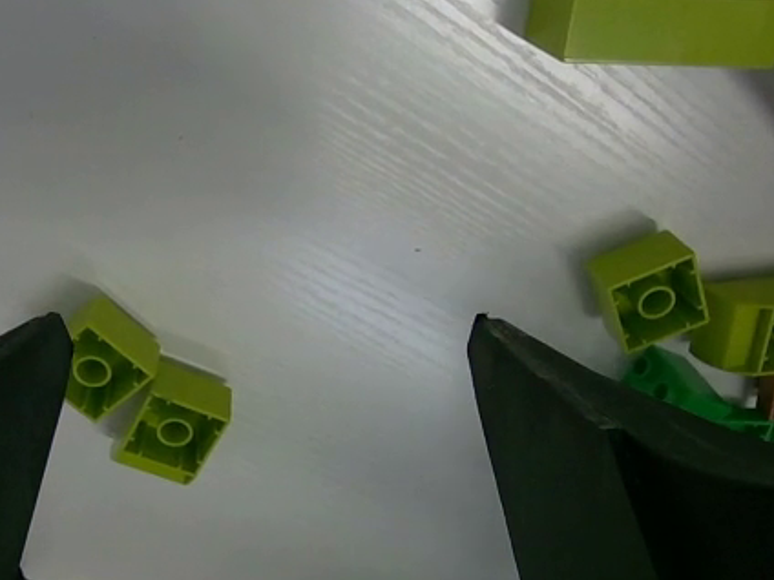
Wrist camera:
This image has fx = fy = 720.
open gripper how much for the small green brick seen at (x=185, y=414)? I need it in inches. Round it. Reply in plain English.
The true width of the small green brick seen at (x=185, y=414) is 1 in.
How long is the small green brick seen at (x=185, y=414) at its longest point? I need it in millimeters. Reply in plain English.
End to end, the small green brick seen at (x=185, y=414) spans about 43 mm.
